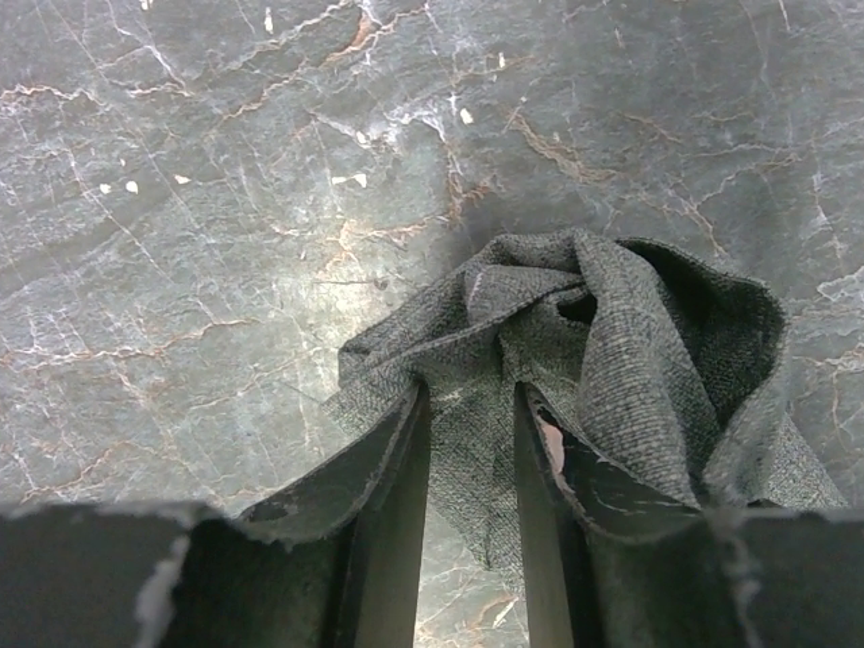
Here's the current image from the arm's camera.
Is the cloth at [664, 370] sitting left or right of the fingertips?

Right

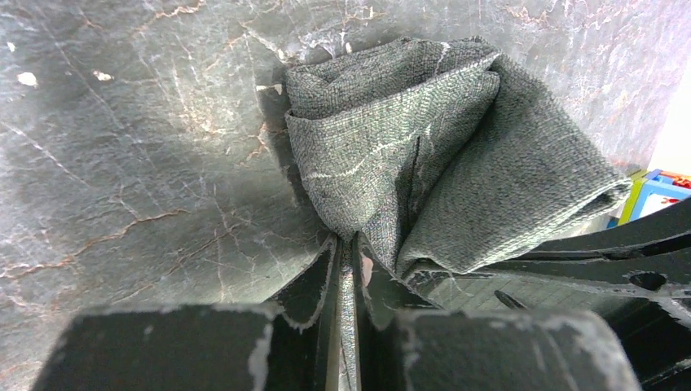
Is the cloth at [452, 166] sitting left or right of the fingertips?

Right

